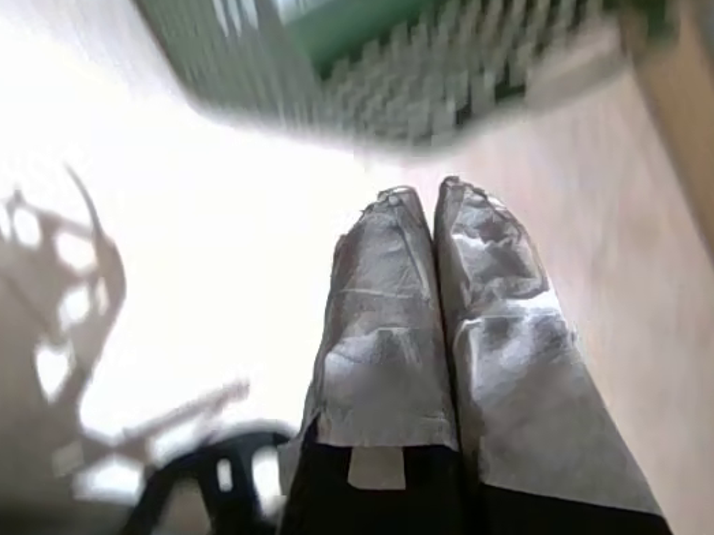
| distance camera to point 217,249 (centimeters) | 85.5 |
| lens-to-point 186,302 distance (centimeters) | 84.4 |
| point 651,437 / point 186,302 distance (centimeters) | 62.9 |
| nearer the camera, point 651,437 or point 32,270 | point 32,270 |
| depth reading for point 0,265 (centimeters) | 76.3 |
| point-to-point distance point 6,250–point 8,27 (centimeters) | 19.2 |
